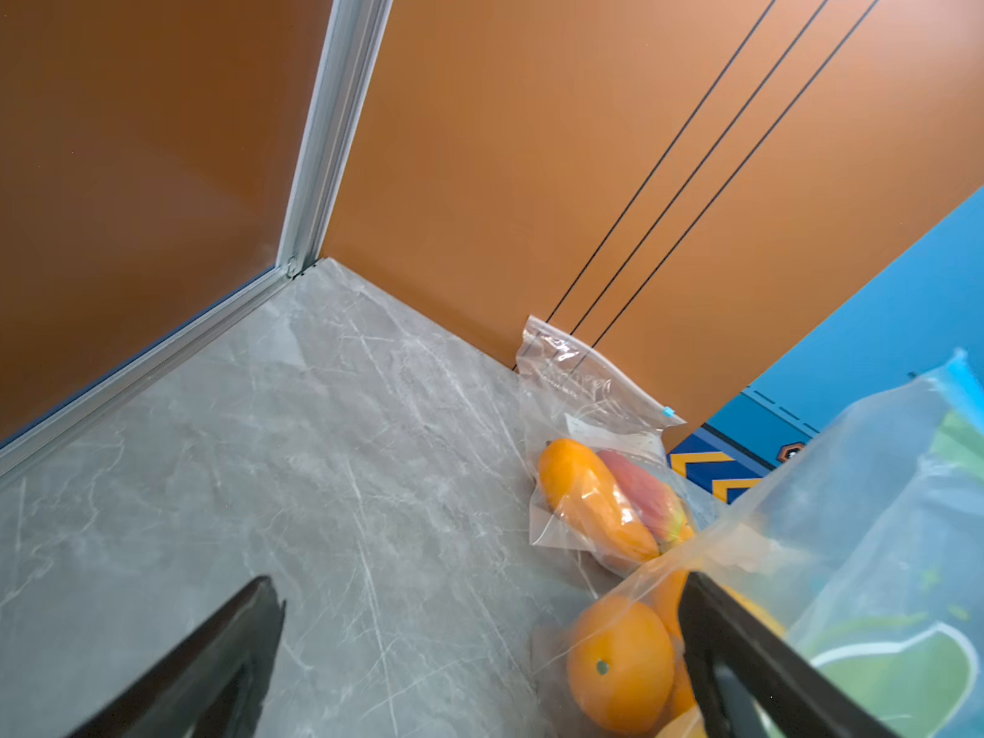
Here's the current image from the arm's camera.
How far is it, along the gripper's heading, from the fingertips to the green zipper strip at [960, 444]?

62 mm

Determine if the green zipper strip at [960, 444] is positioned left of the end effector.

no

